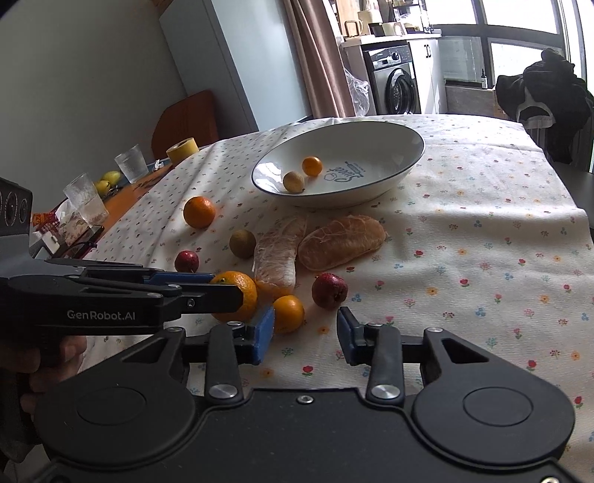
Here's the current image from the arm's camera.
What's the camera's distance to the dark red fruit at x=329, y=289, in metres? 0.185
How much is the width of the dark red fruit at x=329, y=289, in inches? 1.0
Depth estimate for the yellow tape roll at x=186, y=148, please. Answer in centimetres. 61.5
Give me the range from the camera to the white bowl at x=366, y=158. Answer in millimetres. 345
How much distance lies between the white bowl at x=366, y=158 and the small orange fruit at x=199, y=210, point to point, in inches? 8.8
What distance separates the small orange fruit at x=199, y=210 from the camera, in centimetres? 32.1
